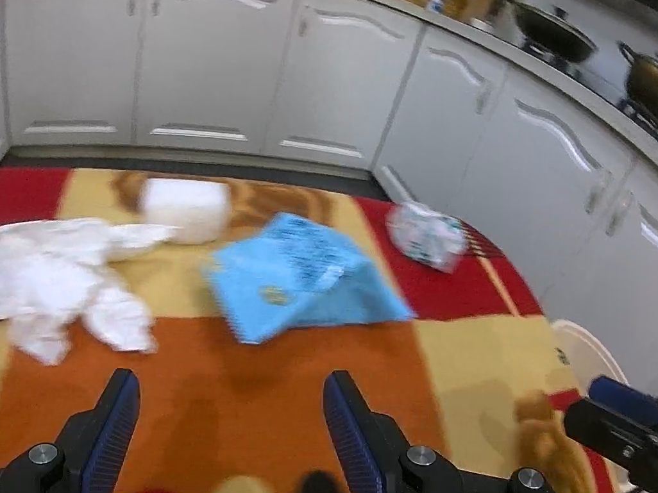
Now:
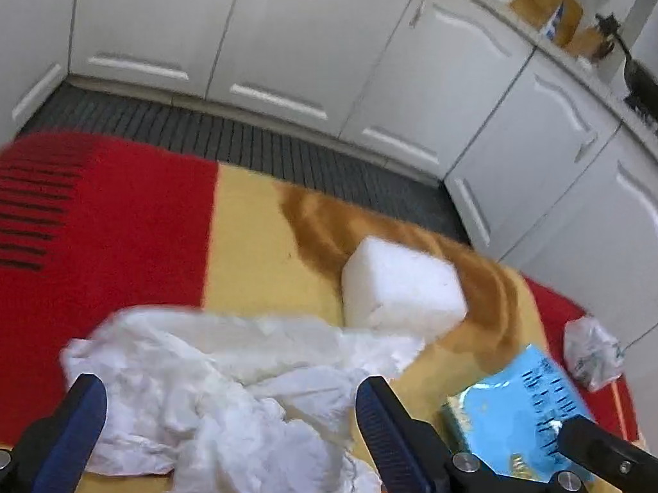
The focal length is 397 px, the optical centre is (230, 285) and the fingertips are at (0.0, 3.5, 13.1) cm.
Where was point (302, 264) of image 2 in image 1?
[118, 210]
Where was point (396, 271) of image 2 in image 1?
[164, 190]
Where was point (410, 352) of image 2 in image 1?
[168, 233]
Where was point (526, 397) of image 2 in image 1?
[275, 245]
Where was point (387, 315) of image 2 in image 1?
[155, 217]
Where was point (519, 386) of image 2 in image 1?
[267, 239]
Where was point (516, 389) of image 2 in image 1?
[264, 241]
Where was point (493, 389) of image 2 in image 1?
[244, 246]
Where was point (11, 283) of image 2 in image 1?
out of view
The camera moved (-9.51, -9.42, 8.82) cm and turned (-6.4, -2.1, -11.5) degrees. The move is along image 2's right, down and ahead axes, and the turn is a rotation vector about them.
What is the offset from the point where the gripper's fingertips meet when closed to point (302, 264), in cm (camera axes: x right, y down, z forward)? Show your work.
Same point in image 1: (118, 210)
Lens distortion: small
Without the rotation = (118, 210) rotated by (6.4, 2.1, 11.5) degrees = (152, 144)
Shift in x = 152 - 302 = -150 px
Pixels from centre = 152 - 230 = -78 px
Depth = (focal length * move right - pixels from centre * move ahead) / shift = (397 * (-9.51) - (-78) * 8.82) / (-150) = (-3775.47 - (-687.96)) / (-150) = -3087.51 / (-150) = 20.6 cm
Right of the camera = (x - centre x) * depth / focal length = (302 - 230) * 20.6 / 397 = 3.7 cm
Down from the camera = (y - centre y) * depth / focal length = (264 - 285) * 20.6 / 397 = -1.1 cm
Offset = (right, down, depth) - fingertips = (3.7, -1.1, 20.6) - (0.0, 3.5, 13.1) = (3.7, -4.6, 7.5) cm
Would the fingertips close on that exact spot? no
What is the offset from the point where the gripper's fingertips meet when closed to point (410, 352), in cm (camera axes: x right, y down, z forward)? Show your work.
Same point in image 1: (168, 233)
Lens distortion: too large to triangulate
Depth by eye ≈ 14.9 cm
Right of the camera ≈ 7.4 cm
Down from the camera ≈ 2.8 cm
Offset = (right, down, depth) - fingertips = (7.4, 2.8, 14.9) - (0.0, 3.5, 13.1) = (7.4, -0.7, 1.8) cm
Would the fingertips close on that exact spot? no
